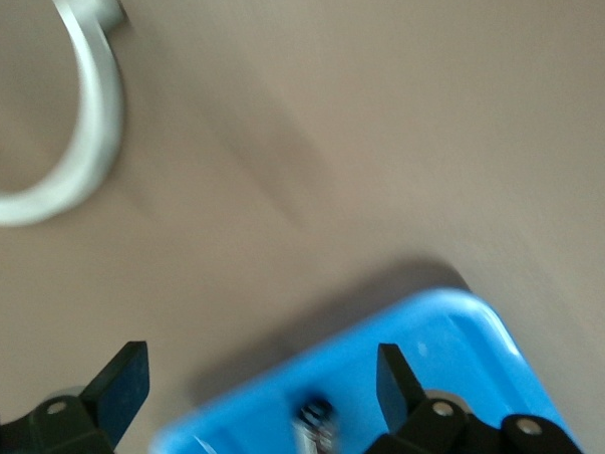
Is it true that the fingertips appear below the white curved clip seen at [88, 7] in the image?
Yes.
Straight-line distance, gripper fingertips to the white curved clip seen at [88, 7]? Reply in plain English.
The gap between the jaw tips and the white curved clip seen at [88, 7] is about 207 millimetres.
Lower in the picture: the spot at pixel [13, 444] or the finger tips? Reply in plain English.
In the picture, the spot at pixel [13, 444] appears lower than the finger tips.
